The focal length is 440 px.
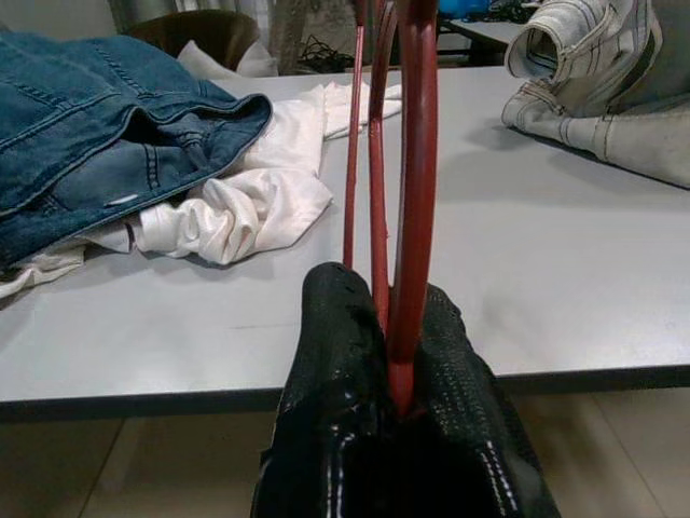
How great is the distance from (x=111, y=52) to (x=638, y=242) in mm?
469

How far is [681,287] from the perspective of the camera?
0.836ft

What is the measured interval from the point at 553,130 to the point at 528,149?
0.034 m

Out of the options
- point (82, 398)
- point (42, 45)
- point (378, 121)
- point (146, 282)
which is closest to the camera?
point (378, 121)

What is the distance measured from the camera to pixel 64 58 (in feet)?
1.168

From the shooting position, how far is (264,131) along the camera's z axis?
45.9 centimetres

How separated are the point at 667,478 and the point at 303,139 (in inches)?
38.43

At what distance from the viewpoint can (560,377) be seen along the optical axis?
20.9 cm

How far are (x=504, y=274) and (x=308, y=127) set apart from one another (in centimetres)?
29.8

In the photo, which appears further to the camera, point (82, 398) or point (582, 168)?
point (582, 168)

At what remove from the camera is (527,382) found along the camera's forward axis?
20.9cm

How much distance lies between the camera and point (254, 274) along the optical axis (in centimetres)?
27.8

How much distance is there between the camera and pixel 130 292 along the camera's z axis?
268mm

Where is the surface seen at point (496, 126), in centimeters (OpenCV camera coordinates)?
(17.9, -15.2, 50.9)

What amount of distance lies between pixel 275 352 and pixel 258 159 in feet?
0.708

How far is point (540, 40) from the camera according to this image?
0.367 metres

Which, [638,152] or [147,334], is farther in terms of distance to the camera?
[638,152]

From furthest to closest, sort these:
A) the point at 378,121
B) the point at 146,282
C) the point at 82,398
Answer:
1. the point at 146,282
2. the point at 82,398
3. the point at 378,121

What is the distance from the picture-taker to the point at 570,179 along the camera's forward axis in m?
0.382

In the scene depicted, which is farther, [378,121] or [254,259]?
[254,259]

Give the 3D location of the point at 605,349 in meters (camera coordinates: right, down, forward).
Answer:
(0.131, 0.047, 0.217)

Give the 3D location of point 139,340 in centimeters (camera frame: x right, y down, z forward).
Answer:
(-11.1, 4.6, 23.4)

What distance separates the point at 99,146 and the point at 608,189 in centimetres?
40.5
